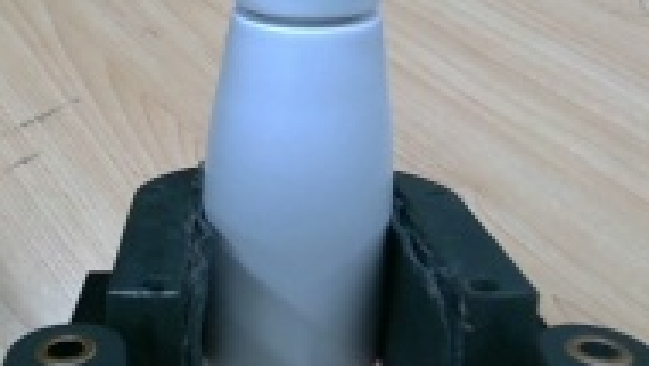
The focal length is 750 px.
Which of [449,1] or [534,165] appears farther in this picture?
[449,1]

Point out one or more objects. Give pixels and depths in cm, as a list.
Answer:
- handle [298, 118]: 8.3 cm

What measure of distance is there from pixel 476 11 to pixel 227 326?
32.4cm

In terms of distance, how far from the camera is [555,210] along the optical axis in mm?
303

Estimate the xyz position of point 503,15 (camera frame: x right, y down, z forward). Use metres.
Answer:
(0.087, -0.083, 0.384)

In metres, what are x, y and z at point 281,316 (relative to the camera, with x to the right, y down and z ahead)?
(-0.005, 0.016, 0.090)

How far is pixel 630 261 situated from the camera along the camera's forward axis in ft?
0.945

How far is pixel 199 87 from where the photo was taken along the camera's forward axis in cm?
34.0

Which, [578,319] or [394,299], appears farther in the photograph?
[578,319]

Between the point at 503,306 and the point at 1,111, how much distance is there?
11.94 inches

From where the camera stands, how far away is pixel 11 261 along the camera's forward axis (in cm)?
27.4

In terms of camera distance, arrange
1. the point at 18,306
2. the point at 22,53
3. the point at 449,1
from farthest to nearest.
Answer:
the point at 449,1 > the point at 22,53 > the point at 18,306

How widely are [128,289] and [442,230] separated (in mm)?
37

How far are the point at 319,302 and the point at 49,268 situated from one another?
21.1cm

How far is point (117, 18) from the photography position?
1.221 ft

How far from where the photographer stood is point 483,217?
29.9 centimetres

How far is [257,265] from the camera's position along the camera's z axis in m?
0.088

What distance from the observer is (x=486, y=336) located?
7.6 cm
